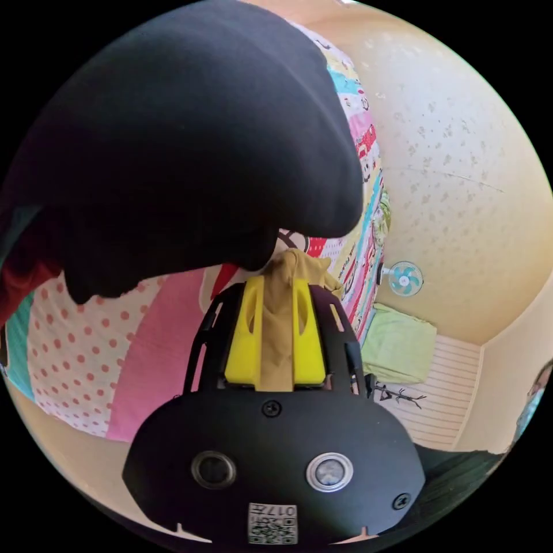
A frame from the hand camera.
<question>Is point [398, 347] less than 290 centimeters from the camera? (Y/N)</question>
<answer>Y</answer>
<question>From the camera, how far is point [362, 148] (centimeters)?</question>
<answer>Roughly 52.9 centimeters</answer>
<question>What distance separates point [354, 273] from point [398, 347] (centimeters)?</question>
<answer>Roughly 192.9 centimeters</answer>
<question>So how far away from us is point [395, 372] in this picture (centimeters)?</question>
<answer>Roughly 165.3 centimeters</answer>
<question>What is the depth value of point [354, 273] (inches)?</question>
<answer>Roughly 27.7 inches</answer>
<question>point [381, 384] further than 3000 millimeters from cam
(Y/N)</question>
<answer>N</answer>
